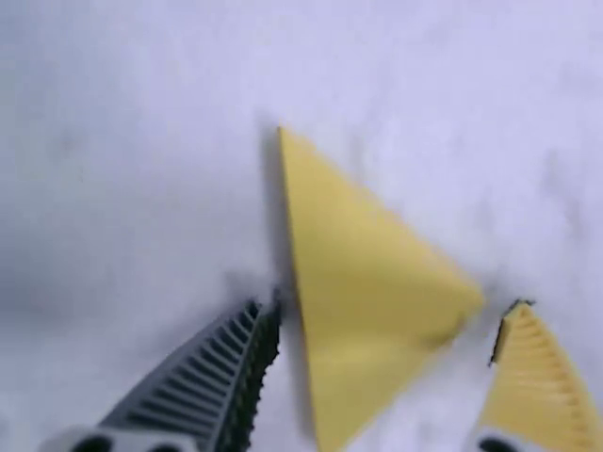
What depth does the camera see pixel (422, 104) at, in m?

I'd estimate 0.110 m.

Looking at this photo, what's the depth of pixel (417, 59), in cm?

Depth: 10.7 cm.

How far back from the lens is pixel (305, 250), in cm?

Estimated at 12.0 cm.

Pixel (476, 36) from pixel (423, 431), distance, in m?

Approximately 0.120 m.

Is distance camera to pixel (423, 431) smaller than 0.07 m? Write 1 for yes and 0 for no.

0

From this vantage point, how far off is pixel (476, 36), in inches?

I'd estimate 4.2 in.

